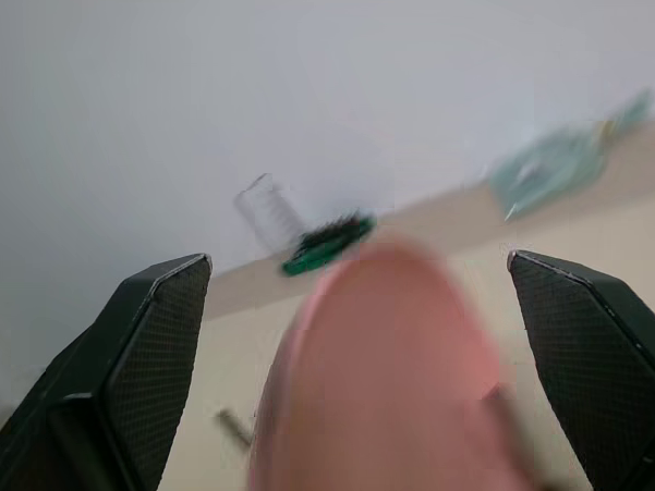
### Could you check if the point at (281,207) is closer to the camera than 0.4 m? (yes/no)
No.

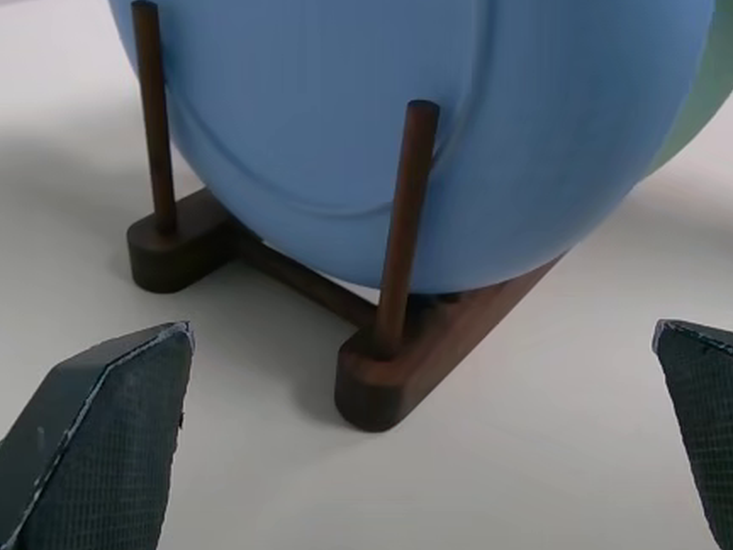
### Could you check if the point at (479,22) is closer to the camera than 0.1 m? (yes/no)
No.

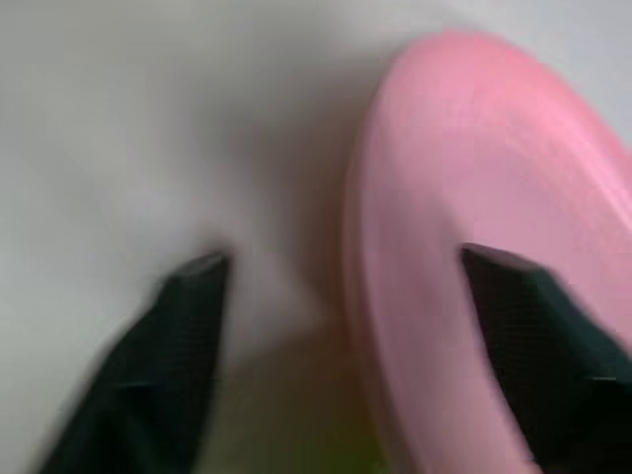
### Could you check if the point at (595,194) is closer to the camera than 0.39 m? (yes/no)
Yes.

